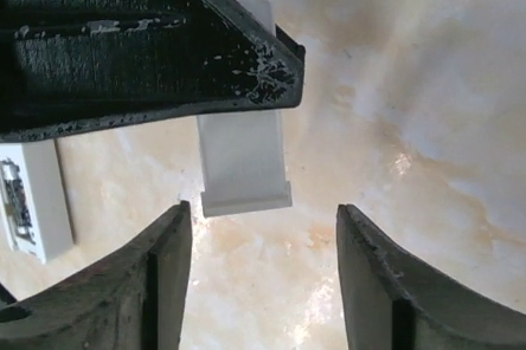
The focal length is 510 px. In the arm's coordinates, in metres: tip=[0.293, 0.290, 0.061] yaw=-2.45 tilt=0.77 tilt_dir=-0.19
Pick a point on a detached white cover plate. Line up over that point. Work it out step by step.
Detached white cover plate: pixel (247, 186)
Where the gripper would land: (267, 213)
Error right in the picture ~ -0.004 m
Error up in the picture ~ 0.009 m
Picture right, in the arm's axes = (cos(yaw), sin(yaw)) = (cos(-2.45), sin(-2.45)) = (-0.770, -0.638)
Picture up, in the arm's axes = (-sin(yaw), cos(yaw)) = (0.638, -0.770)
Move = error right * picture right + error up * picture up = -0.004 * (-0.770, -0.638) + 0.009 * (0.638, -0.770) = (0.009, -0.004) m
New position = tip + move = (0.293, 0.290) + (0.009, -0.004) = (0.302, 0.286) m
Length of the move = sqrt(0.009**2 + (-0.004)**2) = 0.010 m
Lined up already (within 0.02 m)? 0.010 < 0.02, so yes
